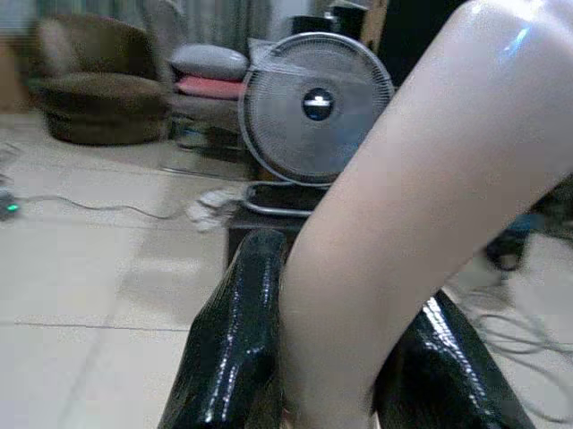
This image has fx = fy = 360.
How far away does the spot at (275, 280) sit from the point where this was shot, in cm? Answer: About 6.7 centimetres
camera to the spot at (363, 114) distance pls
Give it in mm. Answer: About 963 millimetres
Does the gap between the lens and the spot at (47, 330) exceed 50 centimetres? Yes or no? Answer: Yes
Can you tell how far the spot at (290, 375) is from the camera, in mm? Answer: About 67 millimetres
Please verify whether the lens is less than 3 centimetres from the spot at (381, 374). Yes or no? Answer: No
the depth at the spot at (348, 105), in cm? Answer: About 95.5 centimetres
